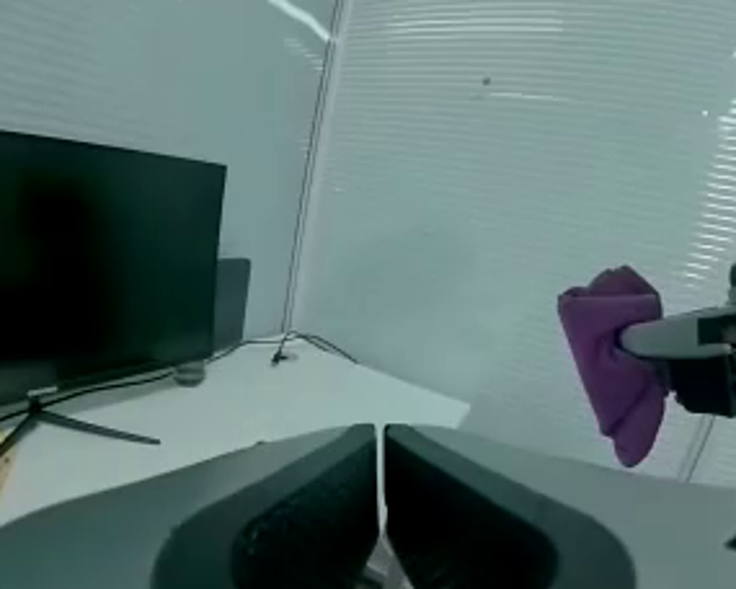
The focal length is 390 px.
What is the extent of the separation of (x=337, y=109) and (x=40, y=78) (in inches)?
31.11

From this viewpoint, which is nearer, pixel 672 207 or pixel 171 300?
pixel 171 300

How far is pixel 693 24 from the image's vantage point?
587mm

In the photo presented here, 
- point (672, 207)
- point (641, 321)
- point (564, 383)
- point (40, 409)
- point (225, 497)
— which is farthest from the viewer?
point (564, 383)

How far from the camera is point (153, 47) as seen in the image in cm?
62.3

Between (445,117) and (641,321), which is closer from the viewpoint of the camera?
(641,321)

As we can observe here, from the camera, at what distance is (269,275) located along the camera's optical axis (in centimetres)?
111.6

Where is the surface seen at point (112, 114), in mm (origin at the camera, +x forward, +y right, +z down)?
(607, -484, -321)

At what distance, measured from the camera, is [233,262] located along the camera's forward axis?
3.026 ft

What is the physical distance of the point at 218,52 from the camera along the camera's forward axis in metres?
0.749

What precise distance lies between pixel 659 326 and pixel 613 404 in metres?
0.073

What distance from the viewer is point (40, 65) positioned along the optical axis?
1.524 ft

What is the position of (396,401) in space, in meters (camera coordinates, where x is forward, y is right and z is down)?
(0.927, 0.066, 0.257)

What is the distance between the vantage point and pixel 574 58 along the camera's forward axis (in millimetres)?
739

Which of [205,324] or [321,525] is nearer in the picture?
[321,525]

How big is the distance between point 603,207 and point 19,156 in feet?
3.444

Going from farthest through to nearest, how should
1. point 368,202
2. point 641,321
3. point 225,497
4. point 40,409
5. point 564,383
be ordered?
point 368,202 → point 564,383 → point 40,409 → point 641,321 → point 225,497

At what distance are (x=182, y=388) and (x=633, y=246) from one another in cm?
102.0

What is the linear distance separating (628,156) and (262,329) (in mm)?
1066

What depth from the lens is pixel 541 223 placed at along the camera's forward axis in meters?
0.846

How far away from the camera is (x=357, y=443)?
3.93 inches

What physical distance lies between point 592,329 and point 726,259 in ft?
2.295

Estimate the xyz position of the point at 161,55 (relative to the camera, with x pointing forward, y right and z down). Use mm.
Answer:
(642, -424, -468)
